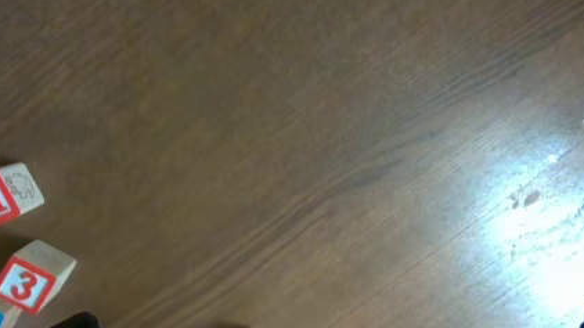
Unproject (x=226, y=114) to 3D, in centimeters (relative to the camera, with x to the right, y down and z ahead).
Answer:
(-4.3, -3.3, 30.7)

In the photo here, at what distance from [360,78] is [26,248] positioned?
24.6cm

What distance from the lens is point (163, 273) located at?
0.323m

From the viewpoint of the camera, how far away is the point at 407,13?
0.997 ft

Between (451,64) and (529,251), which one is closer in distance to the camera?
(451,64)

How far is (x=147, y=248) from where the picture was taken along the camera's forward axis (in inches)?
12.55

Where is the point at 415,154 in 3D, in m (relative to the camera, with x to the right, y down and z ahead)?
(0.090, -0.007, 0.320)

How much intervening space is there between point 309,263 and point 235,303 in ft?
0.201

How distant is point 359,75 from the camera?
309 millimetres

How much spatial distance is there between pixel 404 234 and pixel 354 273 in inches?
1.86

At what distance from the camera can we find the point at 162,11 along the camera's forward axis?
295mm

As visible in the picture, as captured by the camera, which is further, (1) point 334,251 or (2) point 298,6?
(1) point 334,251

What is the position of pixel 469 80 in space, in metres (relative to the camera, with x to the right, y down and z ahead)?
(0.127, -0.059, 0.314)

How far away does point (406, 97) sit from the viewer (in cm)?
31.3

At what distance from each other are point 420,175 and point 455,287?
9.6 cm

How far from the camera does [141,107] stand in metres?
0.303

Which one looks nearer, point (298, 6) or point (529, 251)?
point (298, 6)

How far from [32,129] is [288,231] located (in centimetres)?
18.1

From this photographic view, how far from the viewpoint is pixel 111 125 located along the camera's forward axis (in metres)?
0.304

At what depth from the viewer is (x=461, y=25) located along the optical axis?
1.008ft
